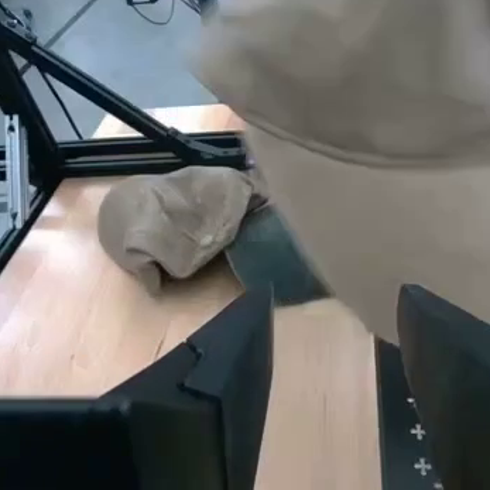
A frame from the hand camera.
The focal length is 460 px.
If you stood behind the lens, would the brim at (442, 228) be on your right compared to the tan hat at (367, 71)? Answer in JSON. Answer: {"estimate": "yes"}
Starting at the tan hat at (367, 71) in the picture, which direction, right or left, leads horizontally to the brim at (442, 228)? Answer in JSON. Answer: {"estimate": "right"}
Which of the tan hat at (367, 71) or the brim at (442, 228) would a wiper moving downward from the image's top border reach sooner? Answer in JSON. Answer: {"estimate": "the tan hat"}
